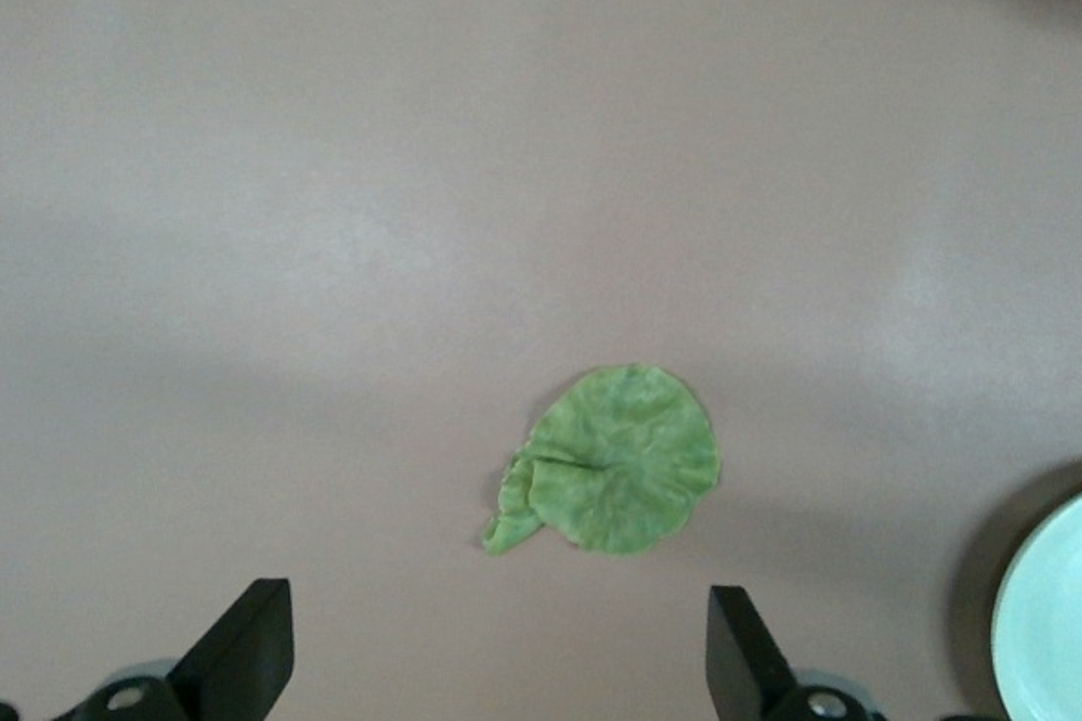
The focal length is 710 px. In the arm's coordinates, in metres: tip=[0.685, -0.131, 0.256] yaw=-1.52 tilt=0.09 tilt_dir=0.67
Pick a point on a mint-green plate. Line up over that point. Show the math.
Mint-green plate: pixel (1057, 637)
Where the gripper would land: (550, 450)
Offset right in the image ≈ 0.291 m
Offset up in the image ≈ -0.113 m
Image right, in the arm's axes = (cos(yaw), sin(yaw)) = (cos(-1.52), sin(-1.52)) = (0.051, -0.999)
Image up, in the arm's axes = (-sin(yaw), cos(yaw)) = (0.999, 0.051)
Move = offset right × image right + offset up × image up = 0.291 × (0.051, -0.999) + (-0.113) × (0.999, 0.051) = (-0.098, -0.296) m
Goal = tip + move = (0.685, -0.131) + (-0.098, -0.296) = (0.587, -0.427) m
Distance to move = √((-0.098)² + (-0.296)²) = 0.312 m
Already lined up (within 0.02 m)? 0.312 ≥ 0.02, so no
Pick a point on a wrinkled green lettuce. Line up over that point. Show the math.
Wrinkled green lettuce: pixel (615, 468)
Where the gripper would land: (550, 450)
Offset right in the image ≈ 0.037 m
Offset up in the image ≈ -0.011 m
Image right, in the arm's axes = (cos(yaw), sin(yaw)) = (cos(-1.52), sin(-1.52)) = (0.051, -0.999)
Image up, in the arm's axes = (-sin(yaw), cos(yaw)) = (0.999, 0.051)
Move = offset right × image right + offset up × image up = 0.037 × (0.051, -0.999) + (-0.011) × (0.999, 0.051) = (-0.009, -0.038) m
Goal = tip + move = (0.685, -0.131) + (-0.009, -0.038) = (0.676, -0.169) m
Distance to move = √((-0.009)² + (-0.038)²) = 0.039 m
Already lined up (within 0.02 m)? 0.039 ≥ 0.02, so no
